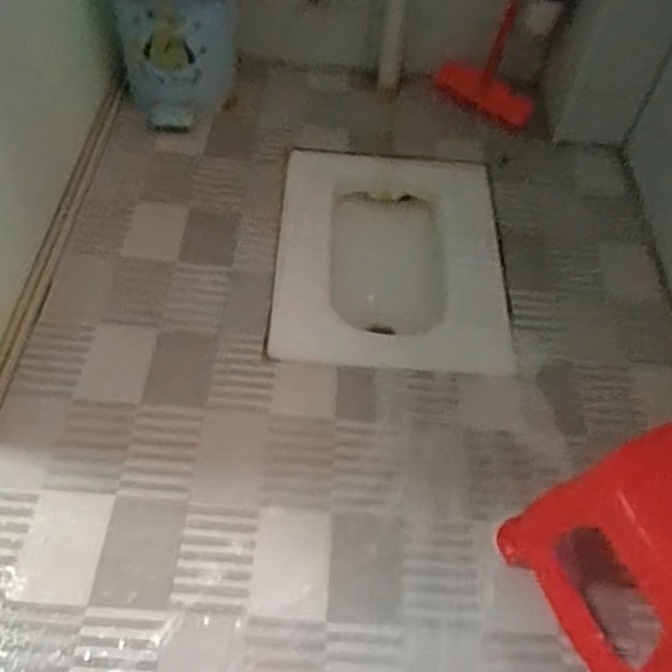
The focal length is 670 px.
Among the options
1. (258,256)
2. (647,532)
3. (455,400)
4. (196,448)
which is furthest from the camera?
(258,256)

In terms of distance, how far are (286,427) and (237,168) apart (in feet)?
2.11

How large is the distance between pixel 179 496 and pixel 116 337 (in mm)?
338

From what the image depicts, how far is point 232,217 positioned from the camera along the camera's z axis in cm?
133.9

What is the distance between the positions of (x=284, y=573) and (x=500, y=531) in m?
0.30

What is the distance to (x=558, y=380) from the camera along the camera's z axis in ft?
3.70

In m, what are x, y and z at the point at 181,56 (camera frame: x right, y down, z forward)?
(-0.316, -0.572, 1.369)

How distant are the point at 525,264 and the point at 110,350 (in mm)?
800

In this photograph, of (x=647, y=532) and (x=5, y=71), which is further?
(x=5, y=71)

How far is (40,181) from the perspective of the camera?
44.22 inches

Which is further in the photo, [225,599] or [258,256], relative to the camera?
[258,256]

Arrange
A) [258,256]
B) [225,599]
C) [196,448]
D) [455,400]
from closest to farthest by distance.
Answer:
[225,599] < [196,448] < [455,400] < [258,256]

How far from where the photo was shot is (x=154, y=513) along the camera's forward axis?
91.4 cm

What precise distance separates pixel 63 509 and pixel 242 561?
0.836 ft

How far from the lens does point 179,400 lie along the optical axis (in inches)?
40.87

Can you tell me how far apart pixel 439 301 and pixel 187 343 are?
1.798 ft

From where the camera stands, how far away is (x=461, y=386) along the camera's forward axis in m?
1.10

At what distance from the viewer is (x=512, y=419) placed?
1072mm

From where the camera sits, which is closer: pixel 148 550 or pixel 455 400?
pixel 148 550

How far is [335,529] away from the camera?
3.039ft

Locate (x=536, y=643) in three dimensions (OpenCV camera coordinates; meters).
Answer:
(0.256, 0.392, 0.855)

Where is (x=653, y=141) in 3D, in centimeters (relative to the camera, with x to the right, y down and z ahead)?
(63.5, -38.9, 133.6)

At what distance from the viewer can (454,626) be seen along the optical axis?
86.5 cm
